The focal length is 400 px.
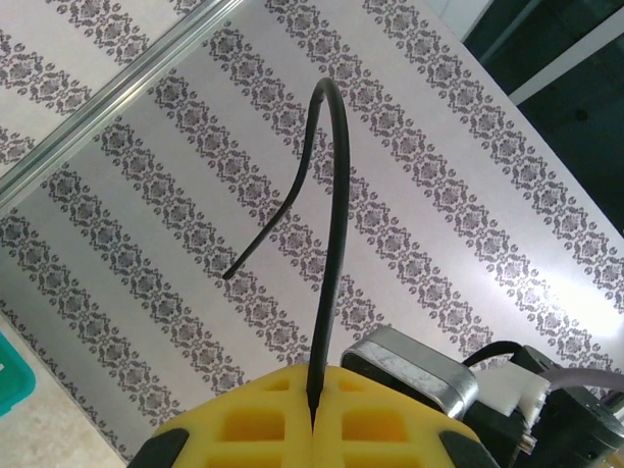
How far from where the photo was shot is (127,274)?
0.749 metres

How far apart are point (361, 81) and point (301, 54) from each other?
0.120 meters

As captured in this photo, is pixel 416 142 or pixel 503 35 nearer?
pixel 416 142

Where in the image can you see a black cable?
[340, 197]

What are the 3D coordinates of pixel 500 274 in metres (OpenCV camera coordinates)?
(0.344, 0.075, 0.730)

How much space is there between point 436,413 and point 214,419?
3.8cm

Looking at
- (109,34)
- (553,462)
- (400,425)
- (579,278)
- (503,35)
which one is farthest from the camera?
(503,35)

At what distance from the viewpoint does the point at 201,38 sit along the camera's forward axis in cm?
73.6

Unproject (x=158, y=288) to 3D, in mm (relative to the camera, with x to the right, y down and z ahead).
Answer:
(-288, 102, 748)

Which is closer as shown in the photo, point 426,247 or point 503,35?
point 426,247

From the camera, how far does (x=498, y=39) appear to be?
2.471 metres

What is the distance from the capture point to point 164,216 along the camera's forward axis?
2.449 feet

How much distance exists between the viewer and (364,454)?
58 mm

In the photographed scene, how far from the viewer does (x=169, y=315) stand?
74.8 centimetres

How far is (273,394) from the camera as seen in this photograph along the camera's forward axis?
0.076m

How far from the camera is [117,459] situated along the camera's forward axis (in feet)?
2.205

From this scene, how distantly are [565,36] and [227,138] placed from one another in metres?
2.364

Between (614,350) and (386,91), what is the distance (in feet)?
2.074
